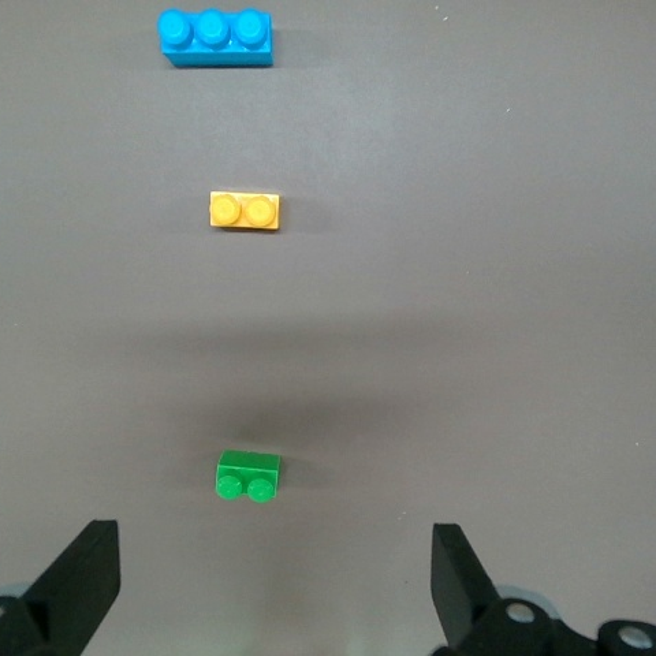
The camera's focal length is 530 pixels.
**the move, not forward, that aims the claw at the yellow block? Use a full sentence.**
Aiming the tool tip at the yellow block without moving forward requires 6.1 cm to the left and 14.7 cm up.

**the move, not forward, that aims the claw at the blue brick at x=212, y=37? Use a full sentence.**
Aiming the tool tip at the blue brick at x=212, y=37 without moving forward requires 7.3 cm to the left and 28.5 cm up.

**Is the green brick at x=245, y=472 to the gripper's left or to its right? Use a full sentence.**
Relative to the end effector, the green brick at x=245, y=472 falls on the left.

**How far is the blue brick at x=212, y=37 in front of your fingers, counting only the gripper's forward direction? Use a full sentence.**
In the gripper's forward direction, the gap from the tips to the blue brick at x=212, y=37 measures 30.1 cm.

**How deep is the green brick at x=245, y=472 relative to the fingertips, in the gripper's pointing direction? Use a full sentence.**
The forward offset of the green brick at x=245, y=472 from the gripper's fingertips along the gripper's axis is 36.6 cm.

